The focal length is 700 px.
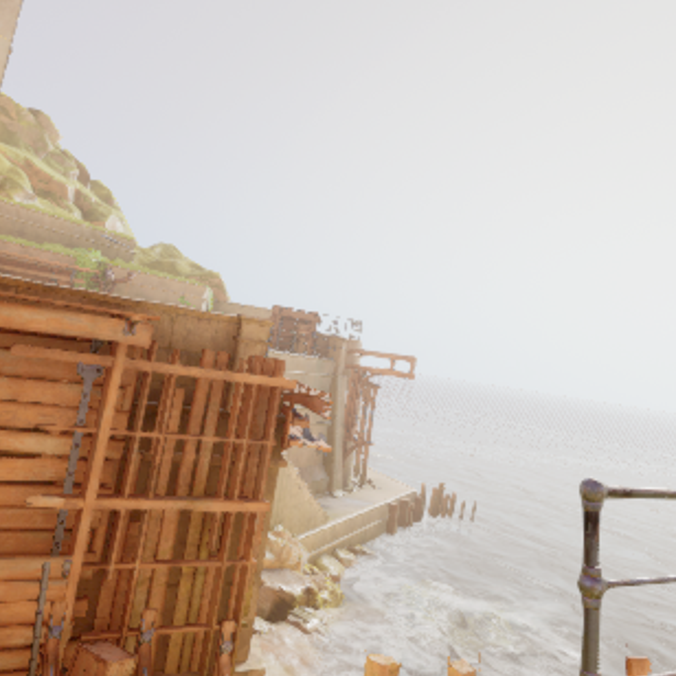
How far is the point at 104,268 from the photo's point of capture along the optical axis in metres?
29.1

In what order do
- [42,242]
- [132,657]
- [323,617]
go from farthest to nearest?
[42,242]
[323,617]
[132,657]

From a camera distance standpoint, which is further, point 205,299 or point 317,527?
point 205,299

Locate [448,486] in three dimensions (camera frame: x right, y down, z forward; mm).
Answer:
(8782, 11019, 57629)

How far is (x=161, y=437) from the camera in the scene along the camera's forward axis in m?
10.4

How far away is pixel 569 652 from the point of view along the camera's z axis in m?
24.7

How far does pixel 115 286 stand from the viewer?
96.7 feet

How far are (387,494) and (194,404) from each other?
2582 cm

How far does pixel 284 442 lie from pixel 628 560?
35372mm

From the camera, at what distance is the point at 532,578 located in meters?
34.2

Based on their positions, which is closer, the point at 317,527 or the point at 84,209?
the point at 317,527

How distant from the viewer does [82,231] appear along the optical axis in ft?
98.5

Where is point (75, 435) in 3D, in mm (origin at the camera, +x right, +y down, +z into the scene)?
(-3532, 1213, 9913)

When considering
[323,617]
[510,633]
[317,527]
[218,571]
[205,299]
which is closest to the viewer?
[218,571]

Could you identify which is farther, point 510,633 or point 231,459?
point 510,633

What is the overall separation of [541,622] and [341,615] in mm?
9335

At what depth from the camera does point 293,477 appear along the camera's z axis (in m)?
24.2

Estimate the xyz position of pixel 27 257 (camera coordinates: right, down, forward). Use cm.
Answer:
(-1124, -311, 2557)

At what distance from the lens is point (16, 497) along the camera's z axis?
9.61 meters

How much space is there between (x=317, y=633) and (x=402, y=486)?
17769mm

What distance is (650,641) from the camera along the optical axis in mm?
27888

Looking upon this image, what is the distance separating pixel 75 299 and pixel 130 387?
4.81 ft

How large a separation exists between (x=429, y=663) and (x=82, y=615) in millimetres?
13886
